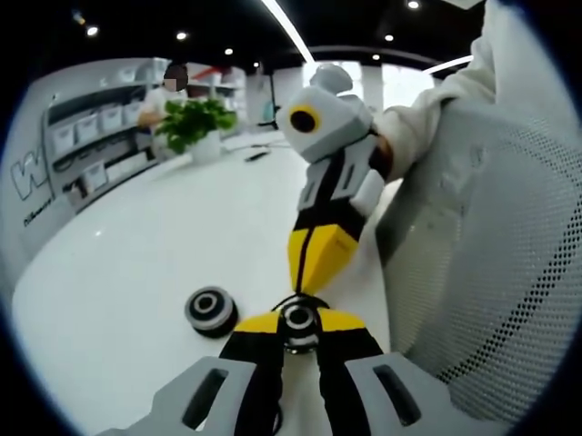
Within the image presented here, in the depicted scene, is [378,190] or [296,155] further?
[296,155]

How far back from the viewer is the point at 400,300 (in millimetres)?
134

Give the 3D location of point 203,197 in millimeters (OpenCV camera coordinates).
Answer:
(-200, -55, 380)

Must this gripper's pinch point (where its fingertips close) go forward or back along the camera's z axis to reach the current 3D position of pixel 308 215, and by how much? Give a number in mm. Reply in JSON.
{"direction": "forward", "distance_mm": 42}

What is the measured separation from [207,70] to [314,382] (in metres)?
4.511

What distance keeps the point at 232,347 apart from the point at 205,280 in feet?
0.428

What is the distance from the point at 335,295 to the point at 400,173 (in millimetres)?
154

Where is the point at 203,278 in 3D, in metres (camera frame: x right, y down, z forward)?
(-0.098, 0.059, 0.182)

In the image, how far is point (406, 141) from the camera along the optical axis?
0.172 m

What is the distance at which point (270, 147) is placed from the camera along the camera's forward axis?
2.750 feet

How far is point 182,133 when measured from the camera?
0.604 meters

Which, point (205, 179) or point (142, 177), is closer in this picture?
point (205, 179)

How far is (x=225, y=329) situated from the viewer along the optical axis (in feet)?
0.419

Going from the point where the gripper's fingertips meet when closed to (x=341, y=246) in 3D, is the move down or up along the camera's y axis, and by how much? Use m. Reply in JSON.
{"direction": "up", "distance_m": 0.043}

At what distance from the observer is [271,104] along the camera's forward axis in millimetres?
1803

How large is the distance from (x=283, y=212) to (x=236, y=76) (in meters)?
4.784

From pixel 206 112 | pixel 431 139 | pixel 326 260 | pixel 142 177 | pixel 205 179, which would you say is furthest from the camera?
pixel 142 177

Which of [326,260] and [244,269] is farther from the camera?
[244,269]

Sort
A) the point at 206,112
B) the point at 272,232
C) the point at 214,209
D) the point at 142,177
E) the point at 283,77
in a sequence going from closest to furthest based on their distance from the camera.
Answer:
the point at 272,232 < the point at 214,209 < the point at 206,112 < the point at 142,177 < the point at 283,77

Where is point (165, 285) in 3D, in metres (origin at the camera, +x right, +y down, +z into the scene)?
(-0.146, 0.070, 0.171)

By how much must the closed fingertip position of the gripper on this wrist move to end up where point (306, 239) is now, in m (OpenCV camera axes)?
(0.005, -0.046, 0.028)

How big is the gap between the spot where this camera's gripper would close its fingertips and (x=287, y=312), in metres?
0.012

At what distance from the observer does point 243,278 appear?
7.18 inches

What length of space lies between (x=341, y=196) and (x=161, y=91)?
67.28 inches

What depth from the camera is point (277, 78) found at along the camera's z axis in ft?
13.686

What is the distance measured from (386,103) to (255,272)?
544.2cm

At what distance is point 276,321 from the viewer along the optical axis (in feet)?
0.314
